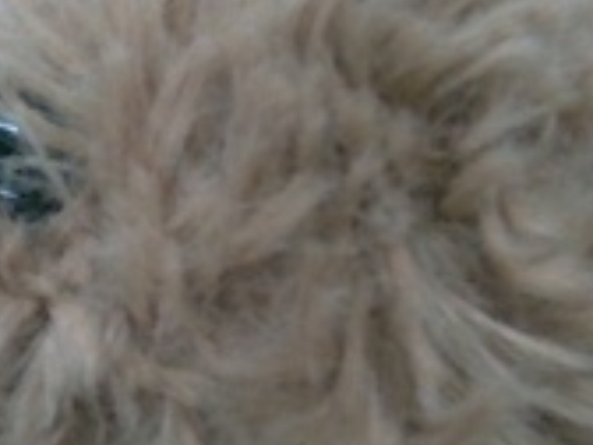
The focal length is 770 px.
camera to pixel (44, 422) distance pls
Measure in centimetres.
6.5
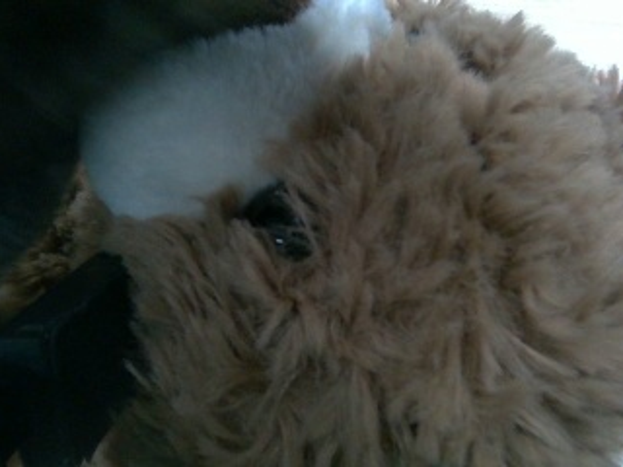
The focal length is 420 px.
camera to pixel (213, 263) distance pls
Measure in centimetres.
7.1
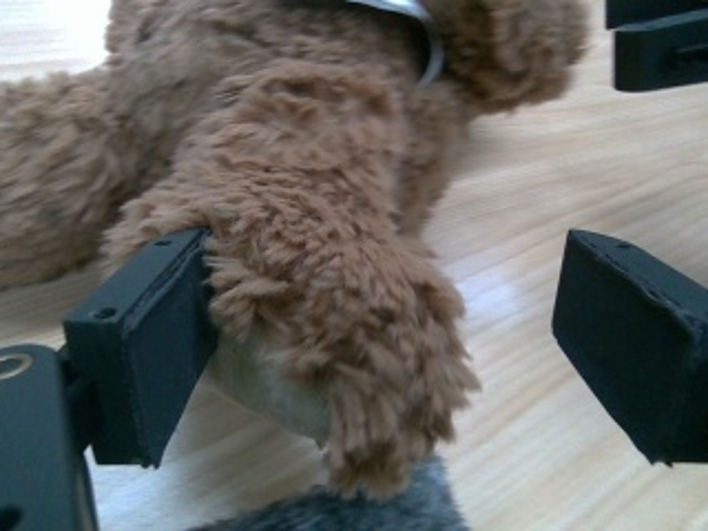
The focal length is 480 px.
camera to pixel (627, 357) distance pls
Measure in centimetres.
8.2
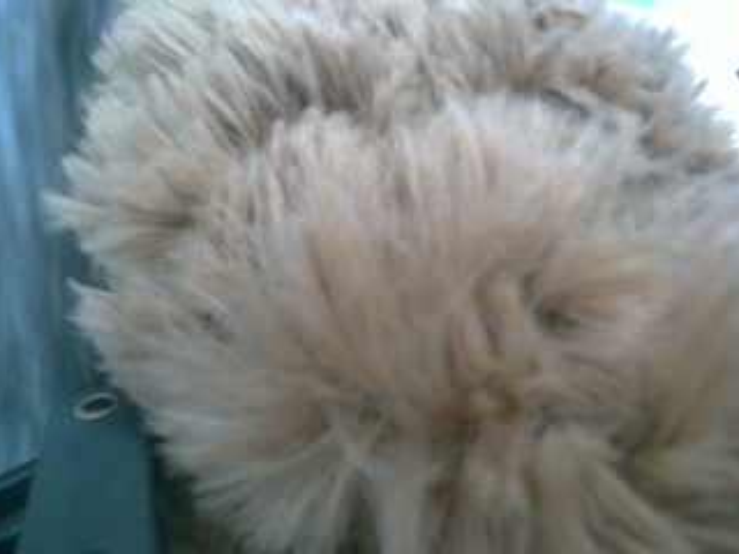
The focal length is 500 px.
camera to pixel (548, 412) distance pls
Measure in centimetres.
6.3
